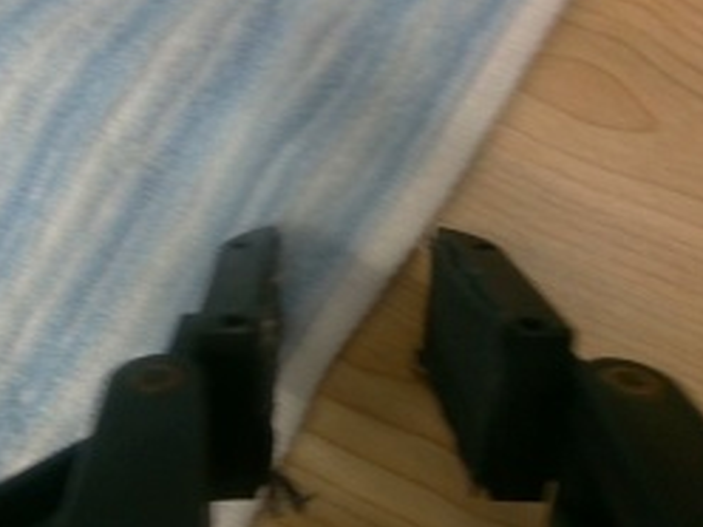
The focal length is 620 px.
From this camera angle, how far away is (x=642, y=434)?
0.065 meters

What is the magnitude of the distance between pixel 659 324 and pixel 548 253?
24 millimetres

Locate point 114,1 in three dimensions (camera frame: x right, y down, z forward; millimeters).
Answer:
(-46, -51, 114)

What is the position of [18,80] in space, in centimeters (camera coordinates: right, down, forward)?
(-6.4, -3.5, 11.1)

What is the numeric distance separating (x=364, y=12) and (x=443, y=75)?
19mm

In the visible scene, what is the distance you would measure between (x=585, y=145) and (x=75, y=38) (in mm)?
99

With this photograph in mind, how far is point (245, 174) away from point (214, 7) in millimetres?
33

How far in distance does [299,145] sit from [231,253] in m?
0.034

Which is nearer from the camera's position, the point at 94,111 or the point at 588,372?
the point at 588,372

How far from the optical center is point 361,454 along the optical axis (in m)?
0.112

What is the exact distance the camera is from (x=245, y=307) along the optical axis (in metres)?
0.077

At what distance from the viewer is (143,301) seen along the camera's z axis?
98 mm

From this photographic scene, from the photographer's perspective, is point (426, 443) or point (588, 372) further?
point (426, 443)

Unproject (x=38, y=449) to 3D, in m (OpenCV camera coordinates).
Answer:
(-0.050, 0.029, 0.093)

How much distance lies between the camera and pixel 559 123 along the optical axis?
12.0cm

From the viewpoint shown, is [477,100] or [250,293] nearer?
[250,293]

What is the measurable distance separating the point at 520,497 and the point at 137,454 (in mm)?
48

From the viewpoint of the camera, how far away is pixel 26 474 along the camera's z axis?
0.201 feet

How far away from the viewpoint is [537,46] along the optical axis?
0.120 metres

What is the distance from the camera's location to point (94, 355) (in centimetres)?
9.9

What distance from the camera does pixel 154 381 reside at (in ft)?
0.226
